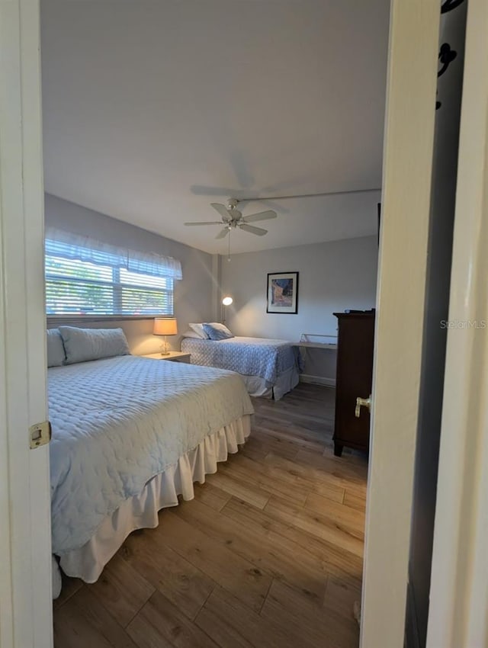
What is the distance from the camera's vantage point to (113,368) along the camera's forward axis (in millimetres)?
2271

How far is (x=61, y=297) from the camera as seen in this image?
282 centimetres

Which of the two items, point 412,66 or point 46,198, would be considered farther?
point 46,198

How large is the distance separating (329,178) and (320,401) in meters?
2.60

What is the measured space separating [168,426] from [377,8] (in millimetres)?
2151

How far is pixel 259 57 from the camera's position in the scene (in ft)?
3.98

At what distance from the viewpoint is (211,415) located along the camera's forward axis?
1.80 meters

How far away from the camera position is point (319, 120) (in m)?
1.58

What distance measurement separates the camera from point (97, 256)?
3137 millimetres

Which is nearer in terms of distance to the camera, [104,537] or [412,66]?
[412,66]

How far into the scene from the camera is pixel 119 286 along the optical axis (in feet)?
11.2

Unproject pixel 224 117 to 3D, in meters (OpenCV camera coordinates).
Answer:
(-0.12, -1.29, 1.57)

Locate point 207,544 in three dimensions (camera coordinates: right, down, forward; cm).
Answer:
(-19, 114, 130)

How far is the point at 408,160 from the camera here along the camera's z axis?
33cm

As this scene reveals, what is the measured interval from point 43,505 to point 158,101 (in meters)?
1.93

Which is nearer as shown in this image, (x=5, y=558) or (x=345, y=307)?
(x=5, y=558)

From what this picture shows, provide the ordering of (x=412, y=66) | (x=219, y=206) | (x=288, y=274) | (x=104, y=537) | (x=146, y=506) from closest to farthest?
(x=412, y=66), (x=104, y=537), (x=146, y=506), (x=219, y=206), (x=288, y=274)

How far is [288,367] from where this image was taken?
3.71m

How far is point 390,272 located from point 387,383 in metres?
0.16

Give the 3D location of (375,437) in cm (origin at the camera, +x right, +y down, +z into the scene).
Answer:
(20, 17, 38)

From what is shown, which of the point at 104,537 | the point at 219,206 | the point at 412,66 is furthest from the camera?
the point at 219,206

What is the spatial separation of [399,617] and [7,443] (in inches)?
30.9

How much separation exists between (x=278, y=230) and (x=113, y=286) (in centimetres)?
241
